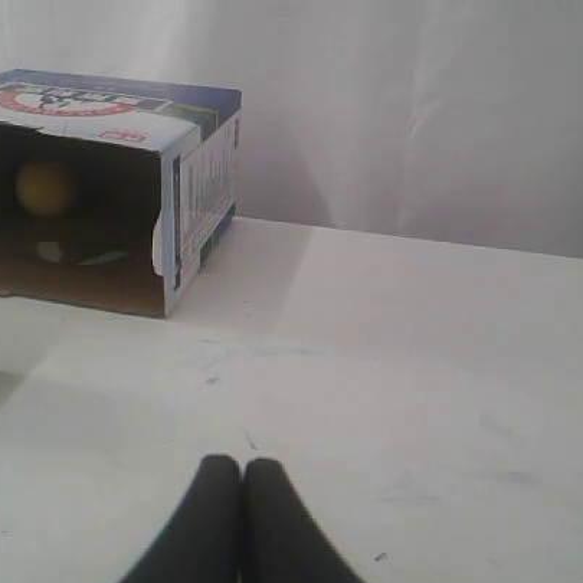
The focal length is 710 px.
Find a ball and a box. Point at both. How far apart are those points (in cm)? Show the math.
Ball: at (46, 187), depth ~ 71.2 cm
Box: at (146, 150), depth ~ 49.0 cm
Gap across the image ~ 13.0 cm
Depth gap = 71.2 - 49.0 = 22.2 cm
Distance = sqrt(gap across the image**2 + depth gap**2) = sqrt(13.0**2 + 22.2**2) = 25.7 cm
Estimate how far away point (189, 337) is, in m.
0.54
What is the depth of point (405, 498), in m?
0.39
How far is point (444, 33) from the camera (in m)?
0.68
